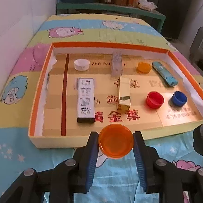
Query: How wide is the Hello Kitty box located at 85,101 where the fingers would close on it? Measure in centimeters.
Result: 2.5 cm
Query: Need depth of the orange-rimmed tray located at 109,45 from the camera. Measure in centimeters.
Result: 31.1 cm
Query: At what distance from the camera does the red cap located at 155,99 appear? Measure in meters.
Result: 0.243 m
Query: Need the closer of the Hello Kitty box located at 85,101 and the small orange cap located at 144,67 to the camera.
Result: the Hello Kitty box
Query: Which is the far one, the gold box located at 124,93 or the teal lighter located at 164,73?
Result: the teal lighter
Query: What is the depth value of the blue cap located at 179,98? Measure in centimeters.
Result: 25.4 cm
